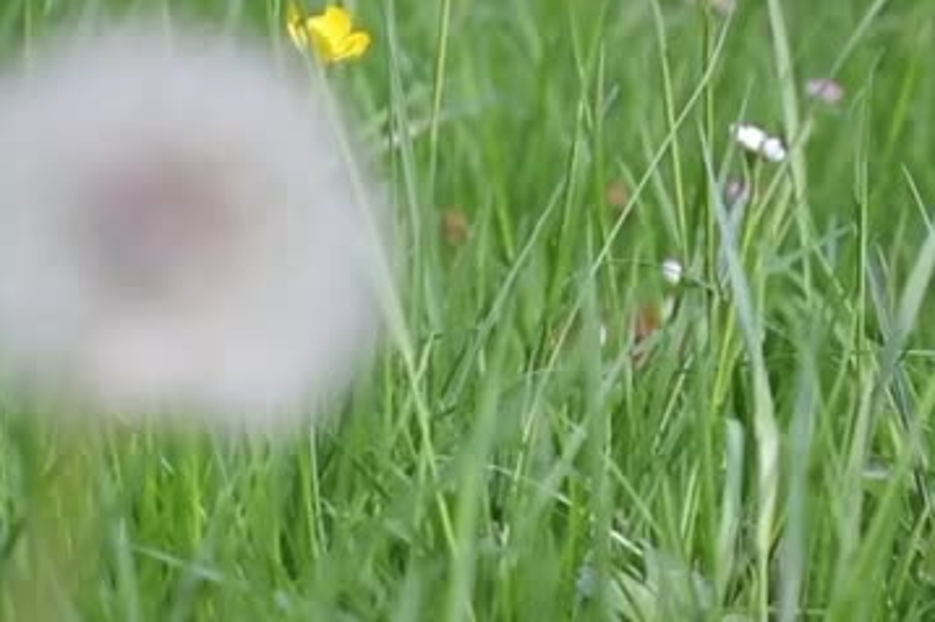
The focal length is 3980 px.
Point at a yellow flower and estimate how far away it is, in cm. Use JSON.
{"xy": [327, 35], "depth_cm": 105.8}
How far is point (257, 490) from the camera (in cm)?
85.3
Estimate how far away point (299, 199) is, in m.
0.571
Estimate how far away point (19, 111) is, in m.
0.563
